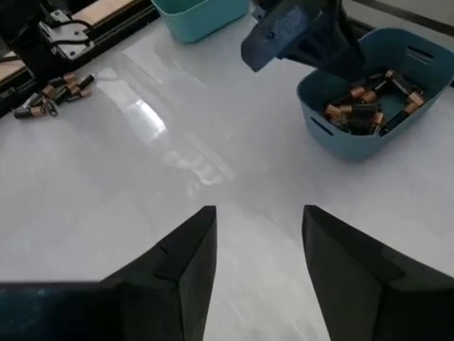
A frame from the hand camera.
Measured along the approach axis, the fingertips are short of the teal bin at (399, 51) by 0.284 m.
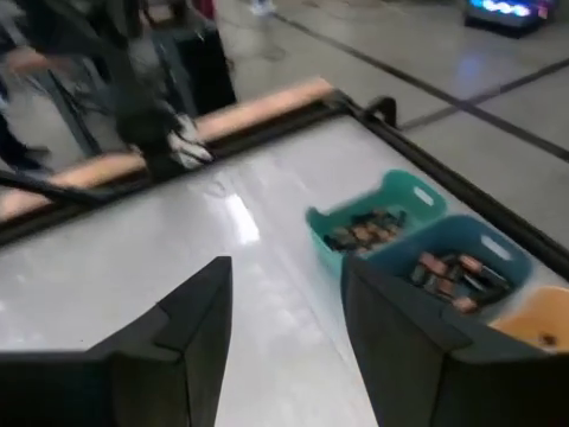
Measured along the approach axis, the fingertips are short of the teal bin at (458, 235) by 0.301 m.
